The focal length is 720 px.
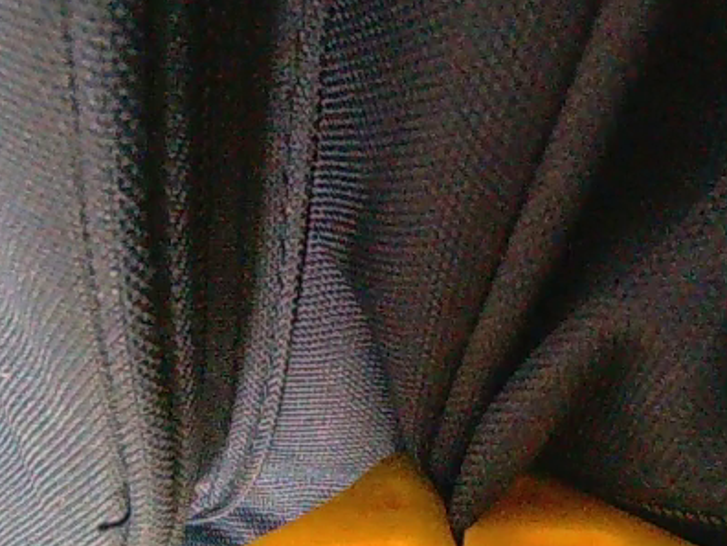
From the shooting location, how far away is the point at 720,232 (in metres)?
0.063

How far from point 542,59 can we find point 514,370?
0.113 feet

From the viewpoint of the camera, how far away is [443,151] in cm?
7.4

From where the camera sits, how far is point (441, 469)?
0.090 metres

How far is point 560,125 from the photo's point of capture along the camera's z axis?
0.216ft

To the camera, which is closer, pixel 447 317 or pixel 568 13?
pixel 568 13

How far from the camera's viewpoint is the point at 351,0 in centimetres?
7.3

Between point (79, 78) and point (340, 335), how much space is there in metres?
0.045

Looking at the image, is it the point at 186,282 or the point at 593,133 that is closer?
the point at 593,133

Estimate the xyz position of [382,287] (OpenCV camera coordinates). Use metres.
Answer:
(0.003, 0.002, 0.088)

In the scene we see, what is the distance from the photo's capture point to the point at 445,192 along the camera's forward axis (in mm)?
75

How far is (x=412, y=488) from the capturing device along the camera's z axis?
0.083 meters

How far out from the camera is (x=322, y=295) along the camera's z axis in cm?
9.5

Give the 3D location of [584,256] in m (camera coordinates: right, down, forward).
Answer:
(0.023, -0.002, 0.073)

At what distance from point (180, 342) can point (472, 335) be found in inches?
1.43

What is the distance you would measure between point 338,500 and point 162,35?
5.2 centimetres

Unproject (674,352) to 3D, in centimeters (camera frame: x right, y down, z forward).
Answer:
(3.1, 0.8, 6.8)

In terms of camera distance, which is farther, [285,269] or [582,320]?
[285,269]

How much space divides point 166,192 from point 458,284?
33 mm

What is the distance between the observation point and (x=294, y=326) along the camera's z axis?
9.8 centimetres

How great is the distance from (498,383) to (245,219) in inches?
1.41
